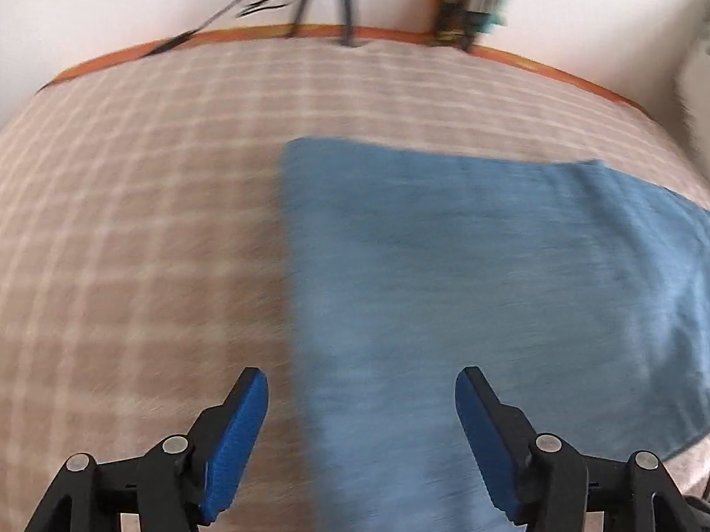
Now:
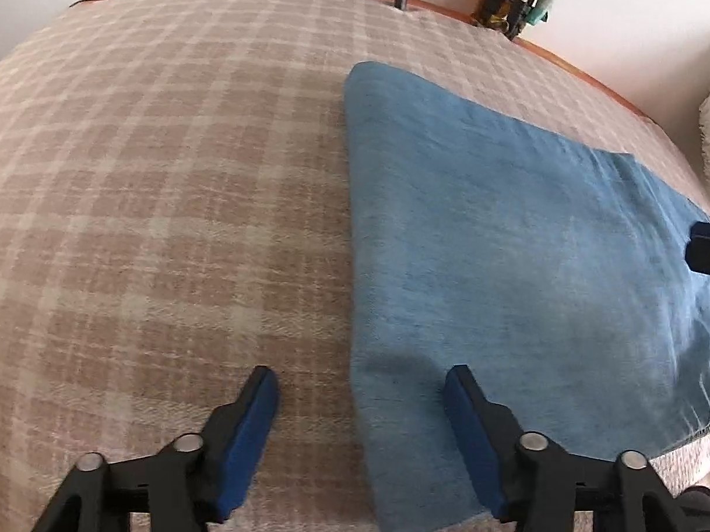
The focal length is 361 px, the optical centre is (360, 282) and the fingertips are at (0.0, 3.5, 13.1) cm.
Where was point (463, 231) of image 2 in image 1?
[393, 300]
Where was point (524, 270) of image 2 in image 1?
[462, 326]
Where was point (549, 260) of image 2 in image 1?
[493, 309]
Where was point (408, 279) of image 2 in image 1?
[340, 360]
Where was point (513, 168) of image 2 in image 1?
[453, 216]
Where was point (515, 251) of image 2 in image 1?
[450, 308]
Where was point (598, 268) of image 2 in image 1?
[551, 303]
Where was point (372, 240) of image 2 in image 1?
[303, 330]
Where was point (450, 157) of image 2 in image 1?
[381, 223]
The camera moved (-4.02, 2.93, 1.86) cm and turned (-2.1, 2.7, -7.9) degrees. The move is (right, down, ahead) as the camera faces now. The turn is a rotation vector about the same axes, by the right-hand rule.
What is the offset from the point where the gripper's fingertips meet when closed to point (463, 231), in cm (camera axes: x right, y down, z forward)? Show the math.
In image 1: (393, 300)
Lens distortion: small
With the camera's turn undone = (393, 300) rotated by (2.1, -2.7, 7.9) degrees = (374, 290)
Disparity in x = 374 - 463 = -89 px
Pixels from centre = 374 - 360 = 14 px
Depth = (focal length * move right - pixels from centre * move ahead) / disparity = (361 * (-4.02) - 14 * 1.86) / (-89) = (-1451.22 - 26.04) / (-89) = -1477.26 / (-89) = 16.6 cm
Right of the camera ≈ 4.9 cm
Down from the camera ≈ -2.4 cm
Offset = (right, down, depth) - fingertips = (4.9, -2.4, 16.6) - (0.0, 3.5, 13.1) = (4.9, -5.9, 3.5) cm
Between the fingers? no
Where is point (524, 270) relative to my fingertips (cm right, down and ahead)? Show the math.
In image 1: (462, 326)
Lens distortion: too large to triangulate
Depth ≈ 16.7 cm
Right of the camera ≈ 8.2 cm
Down from the camera ≈ -0.6 cm
Offset = (right, down, depth) - fingertips = (8.2, -0.6, 16.7) - (0.0, 3.5, 13.1) = (8.2, -4.1, 3.6) cm
Between the fingers? no
